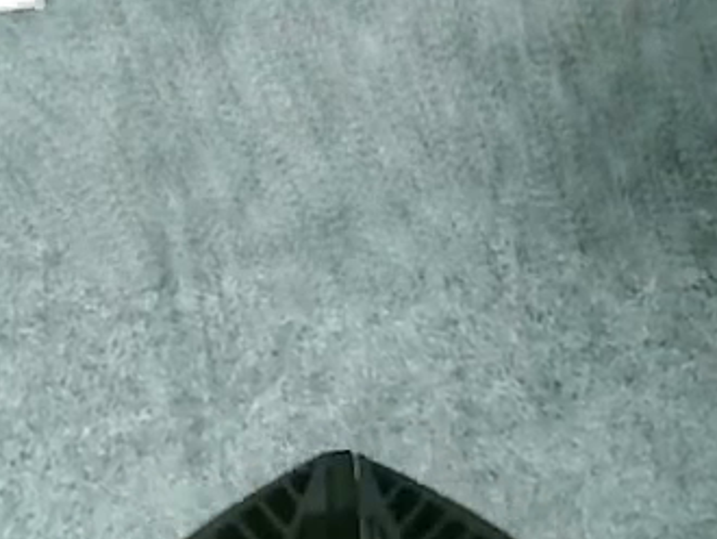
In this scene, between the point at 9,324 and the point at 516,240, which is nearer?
the point at 516,240

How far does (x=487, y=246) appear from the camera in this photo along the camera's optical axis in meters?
0.228

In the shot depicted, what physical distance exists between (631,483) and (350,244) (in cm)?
8.6

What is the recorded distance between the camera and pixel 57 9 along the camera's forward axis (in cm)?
24.7

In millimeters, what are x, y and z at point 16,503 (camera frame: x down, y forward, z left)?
(59, 249, 86)

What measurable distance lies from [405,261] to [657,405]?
0.067 meters

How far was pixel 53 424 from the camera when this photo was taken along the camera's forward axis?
0.812ft

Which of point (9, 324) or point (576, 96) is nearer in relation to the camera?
point (576, 96)

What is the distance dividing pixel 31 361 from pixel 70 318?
0.015 m

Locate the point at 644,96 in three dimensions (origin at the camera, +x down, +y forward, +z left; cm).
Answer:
(-3.9, 22.1, -6.5)

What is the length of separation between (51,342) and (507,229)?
4.56 inches

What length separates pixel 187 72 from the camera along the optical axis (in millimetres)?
241

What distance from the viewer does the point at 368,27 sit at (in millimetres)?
233

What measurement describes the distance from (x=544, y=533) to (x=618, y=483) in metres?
0.021

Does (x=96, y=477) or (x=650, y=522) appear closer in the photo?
(x=650, y=522)

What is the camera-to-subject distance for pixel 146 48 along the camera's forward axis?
24.2 centimetres

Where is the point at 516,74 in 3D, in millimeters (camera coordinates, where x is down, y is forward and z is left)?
(-45, 226, -36)

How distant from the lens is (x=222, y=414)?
239mm

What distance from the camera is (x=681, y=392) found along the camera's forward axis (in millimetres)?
219

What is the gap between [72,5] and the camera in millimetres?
246
